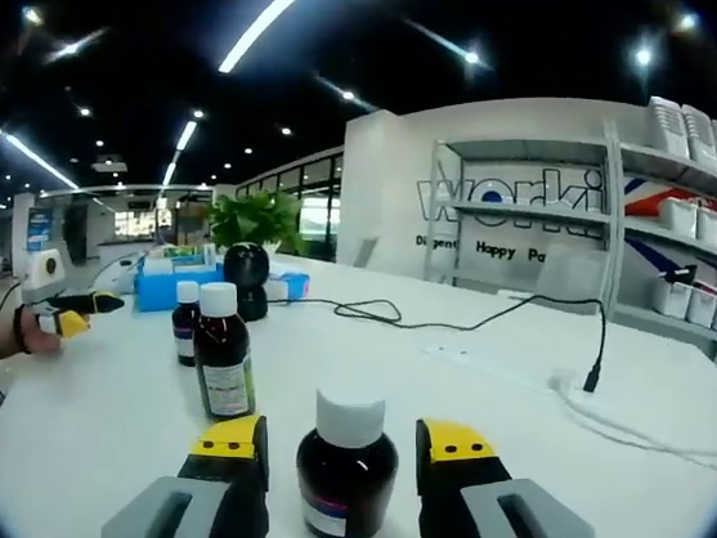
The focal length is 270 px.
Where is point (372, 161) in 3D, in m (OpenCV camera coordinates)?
(0.179, -1.326, 3.171)

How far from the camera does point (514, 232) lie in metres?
2.208

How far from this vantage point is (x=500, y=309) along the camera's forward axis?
646 millimetres

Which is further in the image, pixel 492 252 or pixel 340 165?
pixel 340 165

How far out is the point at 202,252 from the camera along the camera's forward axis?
0.568 meters

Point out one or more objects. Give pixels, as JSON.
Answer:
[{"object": "table", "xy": [95, 411]}]

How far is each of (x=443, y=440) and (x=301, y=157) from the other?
18.993 ft

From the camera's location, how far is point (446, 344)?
0.401 m

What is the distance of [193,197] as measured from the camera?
18.969 ft

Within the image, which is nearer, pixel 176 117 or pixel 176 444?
pixel 176 444

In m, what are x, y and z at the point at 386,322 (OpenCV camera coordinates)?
(0.053, 0.099, 0.496)

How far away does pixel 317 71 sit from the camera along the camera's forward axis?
250.2 cm

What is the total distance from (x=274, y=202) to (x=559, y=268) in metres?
1.554

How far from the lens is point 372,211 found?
10.537ft

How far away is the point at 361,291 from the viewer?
76.6 cm

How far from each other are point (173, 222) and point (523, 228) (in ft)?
22.201

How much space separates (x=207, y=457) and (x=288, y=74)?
3504mm
